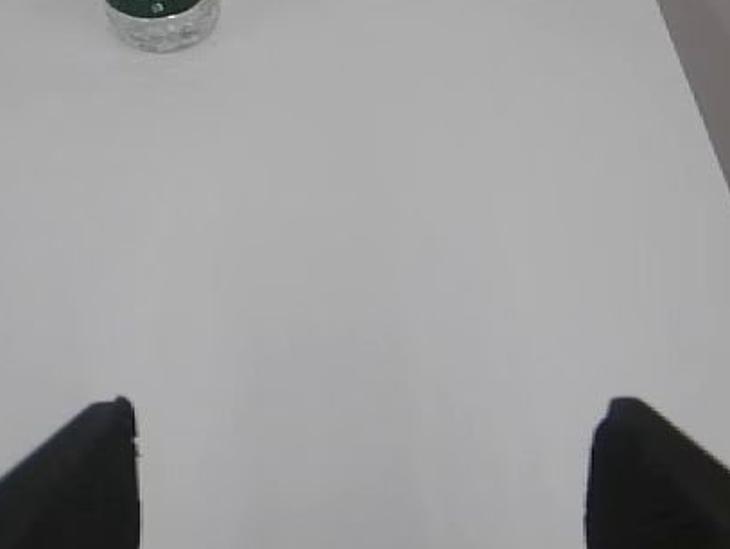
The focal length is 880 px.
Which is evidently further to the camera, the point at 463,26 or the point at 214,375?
the point at 463,26

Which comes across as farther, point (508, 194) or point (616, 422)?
point (508, 194)

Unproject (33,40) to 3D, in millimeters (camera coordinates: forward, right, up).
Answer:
(484, -183, 129)

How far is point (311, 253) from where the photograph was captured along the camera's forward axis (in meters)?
0.41

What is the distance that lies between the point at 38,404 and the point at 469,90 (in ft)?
0.88

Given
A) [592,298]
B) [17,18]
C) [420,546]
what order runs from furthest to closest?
[17,18]
[592,298]
[420,546]

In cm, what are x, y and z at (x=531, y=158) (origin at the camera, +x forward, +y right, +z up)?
(44.8, 8.5, 5.9)

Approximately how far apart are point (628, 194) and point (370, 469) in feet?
0.64

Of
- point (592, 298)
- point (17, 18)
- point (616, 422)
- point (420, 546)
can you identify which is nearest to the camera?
point (616, 422)

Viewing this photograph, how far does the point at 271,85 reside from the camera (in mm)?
472

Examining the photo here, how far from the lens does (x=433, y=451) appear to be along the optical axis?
1.165 feet

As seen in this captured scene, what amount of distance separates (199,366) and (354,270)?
0.08 m

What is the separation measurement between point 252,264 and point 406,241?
7.3cm

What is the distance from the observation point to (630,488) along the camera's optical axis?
0.344 feet

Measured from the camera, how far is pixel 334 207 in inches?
16.75

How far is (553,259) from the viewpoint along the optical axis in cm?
41.2

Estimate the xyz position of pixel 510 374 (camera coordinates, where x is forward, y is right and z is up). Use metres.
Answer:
(0.376, 0.062, -0.042)

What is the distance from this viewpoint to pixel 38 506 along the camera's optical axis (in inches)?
3.53

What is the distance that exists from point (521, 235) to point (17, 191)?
24.3 cm

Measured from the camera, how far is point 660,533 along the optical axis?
0.317 feet

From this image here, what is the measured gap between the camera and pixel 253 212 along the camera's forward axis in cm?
42.2

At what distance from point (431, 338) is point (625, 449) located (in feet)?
0.92

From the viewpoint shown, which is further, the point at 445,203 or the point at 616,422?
the point at 445,203
